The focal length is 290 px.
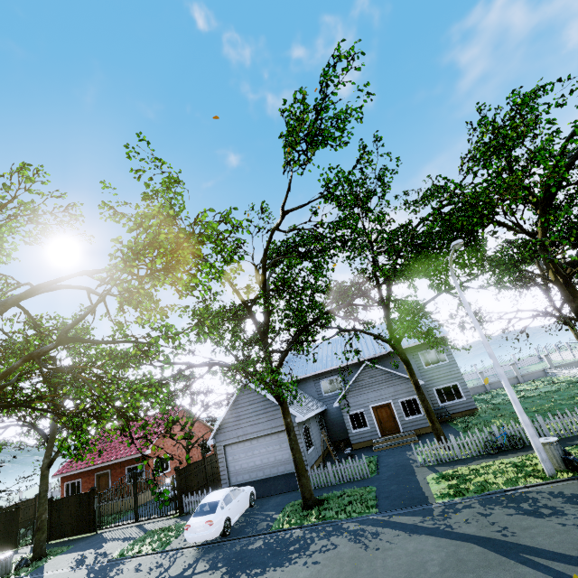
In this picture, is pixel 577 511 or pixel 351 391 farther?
pixel 351 391

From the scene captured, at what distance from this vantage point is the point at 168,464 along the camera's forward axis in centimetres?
2681

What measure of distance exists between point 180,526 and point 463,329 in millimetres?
17905

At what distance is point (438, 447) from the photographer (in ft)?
47.7

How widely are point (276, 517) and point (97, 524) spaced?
1422cm

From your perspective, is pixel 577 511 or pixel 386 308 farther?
pixel 386 308

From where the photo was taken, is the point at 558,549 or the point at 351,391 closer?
the point at 558,549

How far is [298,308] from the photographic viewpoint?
14.3m

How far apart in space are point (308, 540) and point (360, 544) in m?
2.19

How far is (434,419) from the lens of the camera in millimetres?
16469

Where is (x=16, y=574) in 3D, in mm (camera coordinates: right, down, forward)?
(-14508, 15230, 15398)

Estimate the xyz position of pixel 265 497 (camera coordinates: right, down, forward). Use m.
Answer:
(-1.31, 11.87, 16.48)

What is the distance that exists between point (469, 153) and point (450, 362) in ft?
54.9

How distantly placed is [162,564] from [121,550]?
13.9 feet

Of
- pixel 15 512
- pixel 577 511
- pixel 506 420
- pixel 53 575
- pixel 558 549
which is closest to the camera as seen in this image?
pixel 558 549

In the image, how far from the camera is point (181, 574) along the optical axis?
10500mm

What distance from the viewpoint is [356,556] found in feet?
28.5

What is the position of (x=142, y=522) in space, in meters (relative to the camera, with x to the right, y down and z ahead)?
(-9.28, 14.76, 18.27)

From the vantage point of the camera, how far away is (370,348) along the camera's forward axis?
26719 mm

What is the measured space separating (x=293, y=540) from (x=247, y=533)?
9.47ft

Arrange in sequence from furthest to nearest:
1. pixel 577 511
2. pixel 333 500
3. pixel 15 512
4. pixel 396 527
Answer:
1. pixel 15 512
2. pixel 333 500
3. pixel 396 527
4. pixel 577 511

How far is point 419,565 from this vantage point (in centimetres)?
753

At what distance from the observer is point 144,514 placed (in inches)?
782
